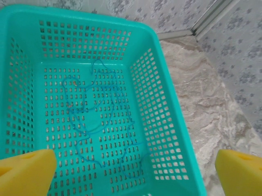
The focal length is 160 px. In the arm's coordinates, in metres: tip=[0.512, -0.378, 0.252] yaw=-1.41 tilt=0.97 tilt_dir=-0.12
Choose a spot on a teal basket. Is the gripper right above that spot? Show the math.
Teal basket: pixel (163, 122)
Going straight down, the gripper lands at: (87, 172)
Gap right in the picture ≈ 0.118 m
Gap up in the picture ≈ 0.083 m
Picture right, in the arm's axes = (cos(yaw), sin(yaw)) = (cos(-1.41), sin(-1.41)) = (0.160, -0.987)
Picture up, in the arm's axes = (-sin(yaw), cos(yaw)) = (0.987, 0.160)
Move = gap right × picture right + gap up × picture up = 0.118 × (0.160, -0.987) + 0.083 × (0.987, 0.160) = (0.101, -0.103) m
New position = tip + move = (0.512, -0.378) + (0.101, -0.103) = (0.613, -0.481) m
Distance to move = √(0.101² + (-0.103)²) = 0.144 m
Lined up (within 0.02 m)? 0.144 ≥ 0.02, so no
